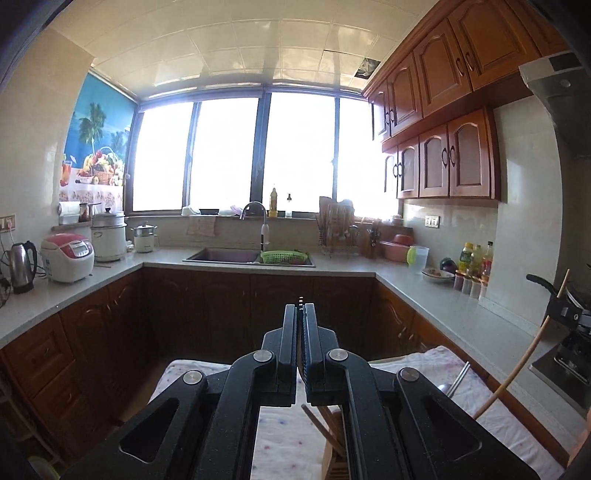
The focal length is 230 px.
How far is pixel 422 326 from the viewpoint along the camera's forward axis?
83.9cm

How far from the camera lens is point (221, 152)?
68.04 inches

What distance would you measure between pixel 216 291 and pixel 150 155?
4.876 ft

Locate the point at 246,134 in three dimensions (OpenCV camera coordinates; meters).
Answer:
(-0.433, -0.996, 1.710)

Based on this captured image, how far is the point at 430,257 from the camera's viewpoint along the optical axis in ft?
5.191

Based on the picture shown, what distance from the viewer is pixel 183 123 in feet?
5.381

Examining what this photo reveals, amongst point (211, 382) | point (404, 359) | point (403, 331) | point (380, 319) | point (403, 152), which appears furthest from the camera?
point (403, 152)

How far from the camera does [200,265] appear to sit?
48.59 inches

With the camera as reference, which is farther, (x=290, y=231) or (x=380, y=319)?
(x=290, y=231)

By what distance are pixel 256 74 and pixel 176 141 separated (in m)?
0.906

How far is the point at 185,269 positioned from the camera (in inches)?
48.24

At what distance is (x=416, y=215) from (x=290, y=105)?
144.1 cm

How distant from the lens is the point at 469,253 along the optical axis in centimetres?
110.4

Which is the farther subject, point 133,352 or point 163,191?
point 163,191

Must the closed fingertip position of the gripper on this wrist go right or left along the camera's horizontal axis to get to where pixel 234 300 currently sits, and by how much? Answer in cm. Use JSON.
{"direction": "left", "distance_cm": 36.7}

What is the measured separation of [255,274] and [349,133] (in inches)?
56.95

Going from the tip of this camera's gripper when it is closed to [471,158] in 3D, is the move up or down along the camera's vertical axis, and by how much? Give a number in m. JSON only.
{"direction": "up", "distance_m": 0.488}

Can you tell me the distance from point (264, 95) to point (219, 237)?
50.12 inches

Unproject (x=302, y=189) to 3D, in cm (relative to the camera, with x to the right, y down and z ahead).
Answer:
(3.5, -52.4, 184.5)

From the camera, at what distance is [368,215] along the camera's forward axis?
1930mm

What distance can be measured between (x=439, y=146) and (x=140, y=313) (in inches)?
82.84

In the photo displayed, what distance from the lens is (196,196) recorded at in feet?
5.875

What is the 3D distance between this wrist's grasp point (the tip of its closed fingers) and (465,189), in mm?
1152

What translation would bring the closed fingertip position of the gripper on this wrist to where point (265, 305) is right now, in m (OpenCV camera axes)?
(-0.188, 0.260, 1.168)

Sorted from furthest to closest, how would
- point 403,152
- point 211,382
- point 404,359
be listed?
1. point 403,152
2. point 404,359
3. point 211,382

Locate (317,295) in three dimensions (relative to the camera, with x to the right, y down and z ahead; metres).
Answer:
(0.111, 0.239, 1.307)

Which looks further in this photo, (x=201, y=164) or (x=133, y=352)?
(x=201, y=164)
